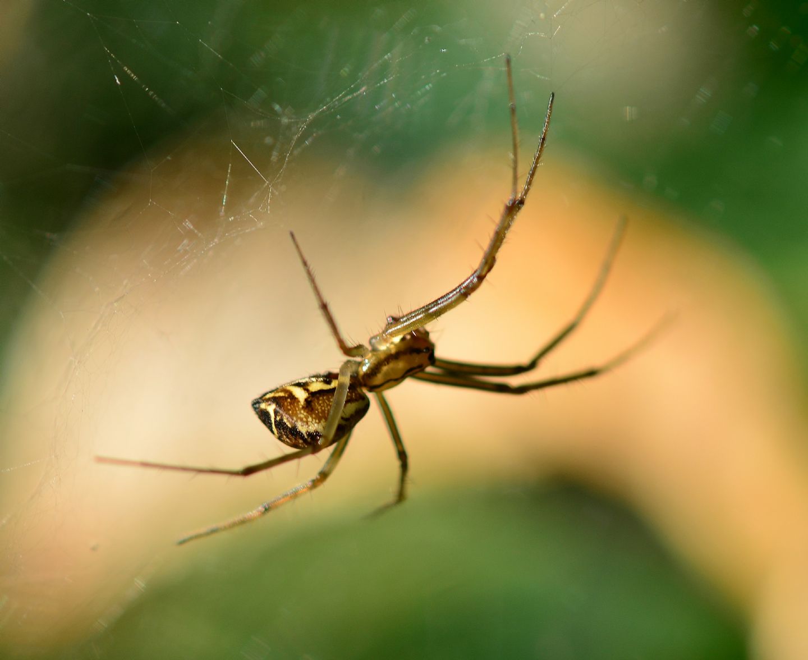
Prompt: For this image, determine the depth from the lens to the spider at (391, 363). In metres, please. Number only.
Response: 0.027

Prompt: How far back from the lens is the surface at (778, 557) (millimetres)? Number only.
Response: 33

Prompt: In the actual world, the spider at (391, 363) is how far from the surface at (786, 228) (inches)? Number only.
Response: 0.7

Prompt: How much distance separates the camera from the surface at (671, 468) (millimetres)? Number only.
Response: 36

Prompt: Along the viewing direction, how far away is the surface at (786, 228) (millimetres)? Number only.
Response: 34

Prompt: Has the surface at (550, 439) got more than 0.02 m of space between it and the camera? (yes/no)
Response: yes

